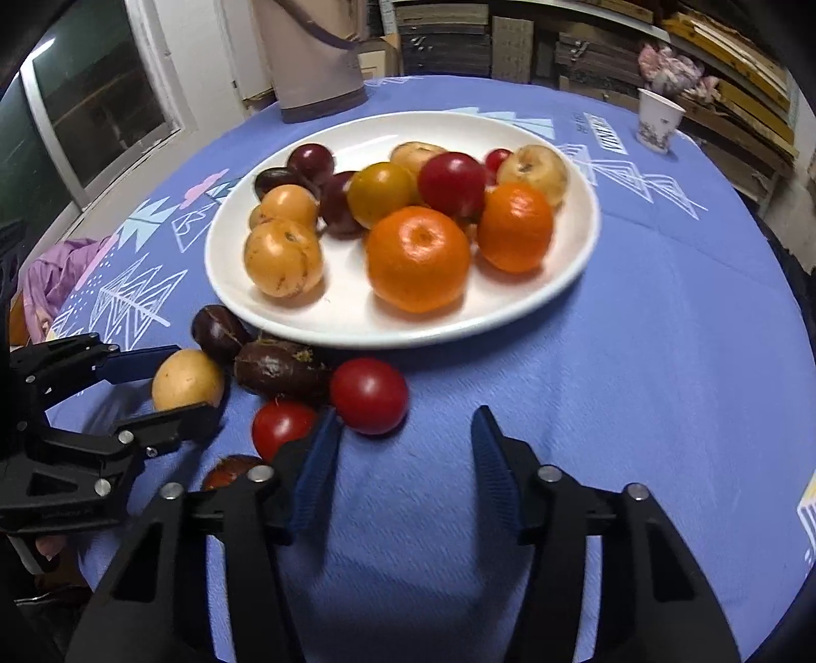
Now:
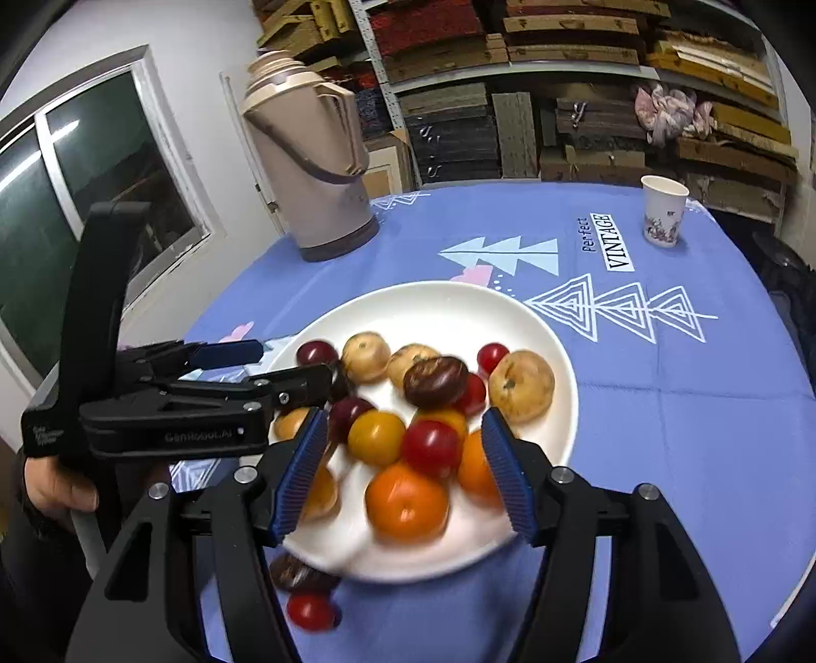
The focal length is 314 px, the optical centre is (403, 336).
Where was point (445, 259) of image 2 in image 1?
hidden
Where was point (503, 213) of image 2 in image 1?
[497, 96]
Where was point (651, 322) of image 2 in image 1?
[646, 188]
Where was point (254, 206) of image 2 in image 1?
[228, 102]
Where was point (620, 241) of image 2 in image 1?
[613, 134]
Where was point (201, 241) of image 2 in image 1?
[170, 136]
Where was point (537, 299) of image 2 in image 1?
hidden
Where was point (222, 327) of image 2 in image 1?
[192, 180]
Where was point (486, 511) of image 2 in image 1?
[507, 287]
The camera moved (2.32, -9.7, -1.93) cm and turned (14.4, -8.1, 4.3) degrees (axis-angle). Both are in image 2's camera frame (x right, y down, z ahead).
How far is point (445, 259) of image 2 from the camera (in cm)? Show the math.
In image 1: hidden, so can't triangulate
Depth by eye: about 40.6 cm
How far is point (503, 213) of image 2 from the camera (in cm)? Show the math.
In image 1: (497, 96)
Lens distortion: too large to triangulate
Depth by eye: about 46.7 cm
